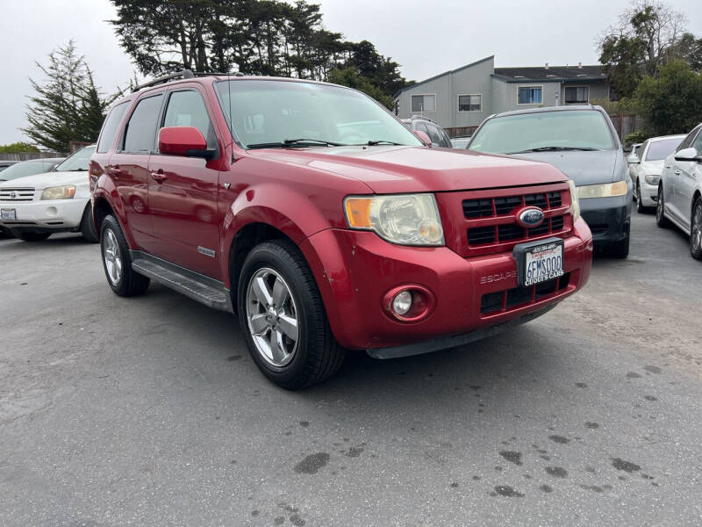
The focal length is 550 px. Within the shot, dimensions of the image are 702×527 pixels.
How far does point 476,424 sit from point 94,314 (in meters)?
3.59

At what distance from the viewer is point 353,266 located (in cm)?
248

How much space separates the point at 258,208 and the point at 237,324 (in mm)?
1630

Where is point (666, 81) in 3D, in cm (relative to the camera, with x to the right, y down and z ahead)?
(1259, -727, 2195)

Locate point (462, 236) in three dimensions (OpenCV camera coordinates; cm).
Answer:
(52, -12, 255)

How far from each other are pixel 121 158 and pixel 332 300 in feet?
10.1

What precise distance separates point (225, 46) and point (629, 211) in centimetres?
3523

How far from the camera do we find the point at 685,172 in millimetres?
6582

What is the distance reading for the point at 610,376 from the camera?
3068 mm

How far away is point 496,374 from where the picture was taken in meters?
3.13

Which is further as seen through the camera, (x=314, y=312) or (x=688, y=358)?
(x=688, y=358)

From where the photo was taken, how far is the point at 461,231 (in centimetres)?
255

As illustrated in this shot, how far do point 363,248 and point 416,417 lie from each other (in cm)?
89

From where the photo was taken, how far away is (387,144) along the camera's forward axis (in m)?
3.72

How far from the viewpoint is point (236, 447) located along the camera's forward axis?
2471mm

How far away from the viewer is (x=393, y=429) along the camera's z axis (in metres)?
2.58

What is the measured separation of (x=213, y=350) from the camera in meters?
3.70

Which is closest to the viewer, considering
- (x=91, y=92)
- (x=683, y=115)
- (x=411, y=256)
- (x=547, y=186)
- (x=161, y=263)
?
(x=411, y=256)

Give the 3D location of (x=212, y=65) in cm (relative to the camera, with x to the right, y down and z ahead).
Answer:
(-901, -1289, 3584)

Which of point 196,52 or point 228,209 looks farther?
point 196,52

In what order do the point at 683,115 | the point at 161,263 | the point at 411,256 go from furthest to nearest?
the point at 683,115
the point at 161,263
the point at 411,256

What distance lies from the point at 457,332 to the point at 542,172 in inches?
41.7

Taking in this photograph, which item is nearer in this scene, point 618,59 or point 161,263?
point 161,263
